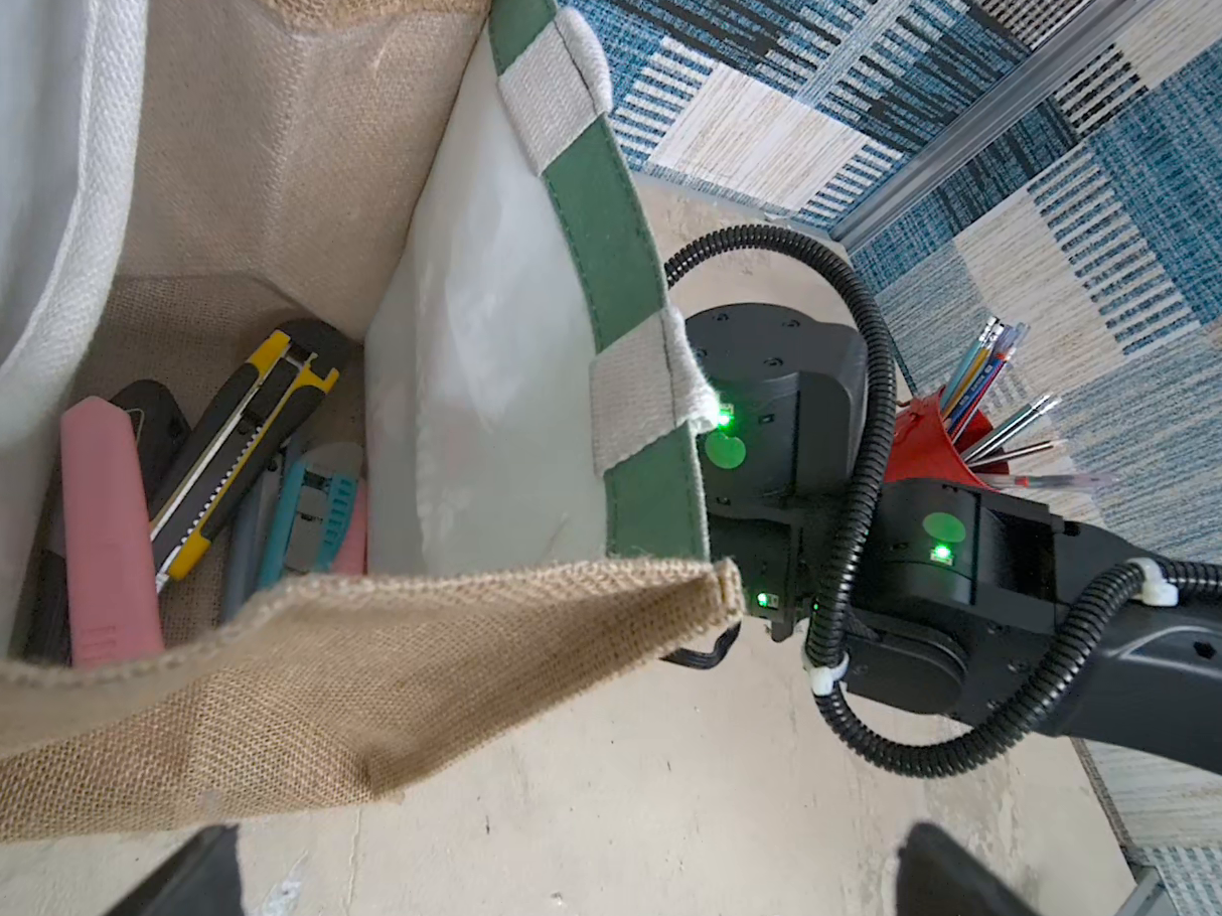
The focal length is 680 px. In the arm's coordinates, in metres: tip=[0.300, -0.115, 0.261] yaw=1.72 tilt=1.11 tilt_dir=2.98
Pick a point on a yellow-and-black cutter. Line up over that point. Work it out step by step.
Yellow-and-black cutter: at (280, 385)
Where the gripper would land: (257, 898)
Gap right in the picture ≈ -0.043 m, ignoring height (the point only appears right of the landing spot because of the viewpoint)
Gap up in the picture ≈ 0.205 m
Picture right, in the arm's axes = (cos(yaw), sin(yaw)) = (cos(1.72), sin(1.72)) = (-0.149, 0.989)
Picture up, in the arm's axes = (-sin(yaw), cos(yaw)) = (-0.989, -0.149)
Move = gap right · picture right + gap up · picture up = -0.043 · (-0.149, 0.989) + 0.205 · (-0.989, -0.149) = (-0.196, -0.073) m
Target = tip + move = (0.300, -0.115) + (-0.196, -0.073) = (0.104, -0.188) m
Length of the move = √((-0.196)² + (-0.073)²) = 0.209 m
Lined up to begin with (within 0.02 m)? 0.209 ≥ 0.02, so no
